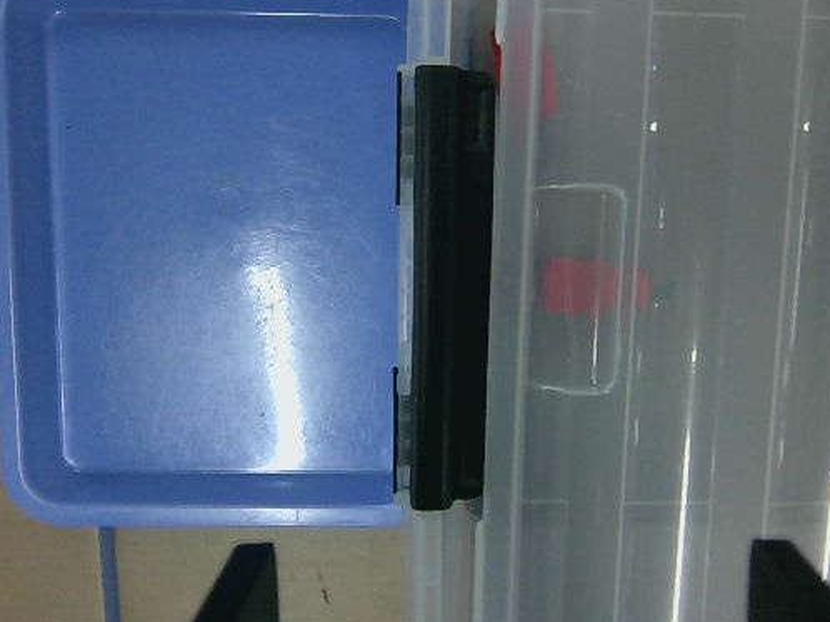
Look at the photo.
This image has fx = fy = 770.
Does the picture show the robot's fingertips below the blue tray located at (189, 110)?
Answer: Yes.
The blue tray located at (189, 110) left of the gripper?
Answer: Yes
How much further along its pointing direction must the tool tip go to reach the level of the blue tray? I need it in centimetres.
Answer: The blue tray is 31.9 cm ahead.
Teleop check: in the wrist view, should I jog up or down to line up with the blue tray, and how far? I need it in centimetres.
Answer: Shift 12.2 cm up to line up.
